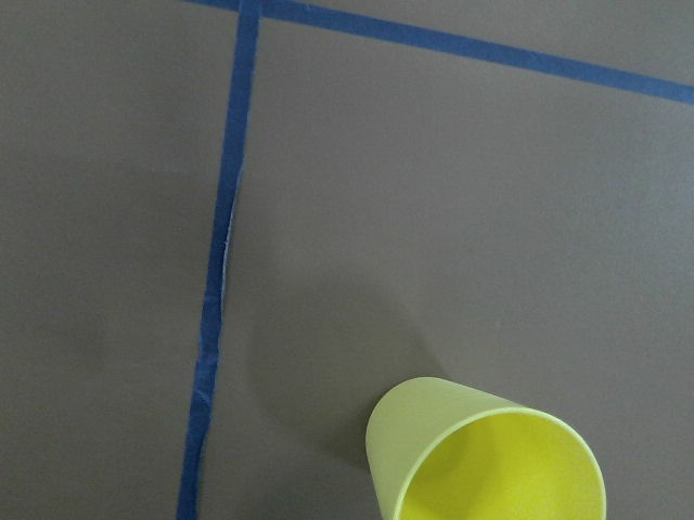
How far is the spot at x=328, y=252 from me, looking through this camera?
About 0.234 meters.

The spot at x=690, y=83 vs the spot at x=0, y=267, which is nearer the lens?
The spot at x=0, y=267.

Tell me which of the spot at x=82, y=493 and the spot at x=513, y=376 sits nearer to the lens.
The spot at x=82, y=493.

